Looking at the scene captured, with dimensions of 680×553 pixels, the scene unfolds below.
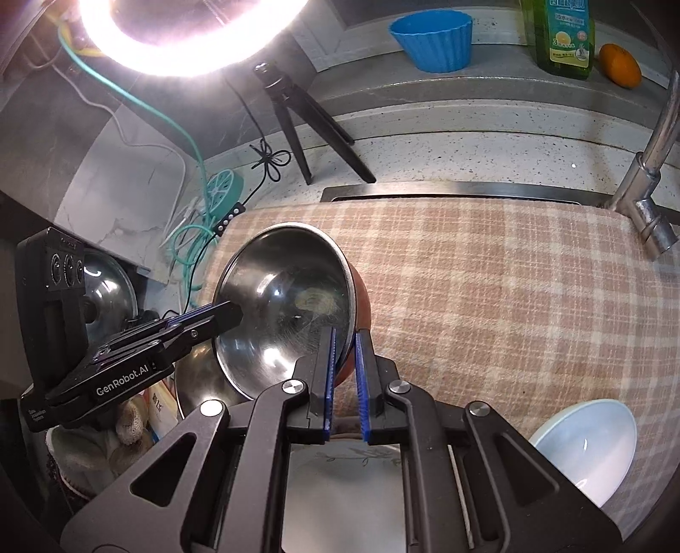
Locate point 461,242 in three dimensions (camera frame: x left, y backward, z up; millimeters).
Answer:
(-113, -229, 28)

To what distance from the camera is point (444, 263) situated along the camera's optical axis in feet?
0.755

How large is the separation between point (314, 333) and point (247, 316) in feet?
0.167

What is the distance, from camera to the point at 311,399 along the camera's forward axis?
0.251 feet

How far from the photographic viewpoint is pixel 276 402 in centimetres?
7.2

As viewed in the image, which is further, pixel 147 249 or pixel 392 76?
pixel 147 249

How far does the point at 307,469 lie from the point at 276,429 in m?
0.181

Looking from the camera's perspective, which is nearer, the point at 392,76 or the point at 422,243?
the point at 422,243

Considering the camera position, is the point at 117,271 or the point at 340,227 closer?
the point at 340,227

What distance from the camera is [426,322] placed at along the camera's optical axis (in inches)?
8.63

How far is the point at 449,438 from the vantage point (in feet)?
0.208

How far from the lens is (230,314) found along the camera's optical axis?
0.164 meters

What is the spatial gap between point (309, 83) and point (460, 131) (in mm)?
261

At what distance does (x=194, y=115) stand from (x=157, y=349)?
0.494 metres

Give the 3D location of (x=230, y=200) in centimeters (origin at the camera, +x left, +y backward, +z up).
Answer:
(21.5, -46.4, 13.8)

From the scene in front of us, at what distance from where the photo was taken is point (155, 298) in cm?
52.7

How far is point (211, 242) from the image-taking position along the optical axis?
1.544 ft
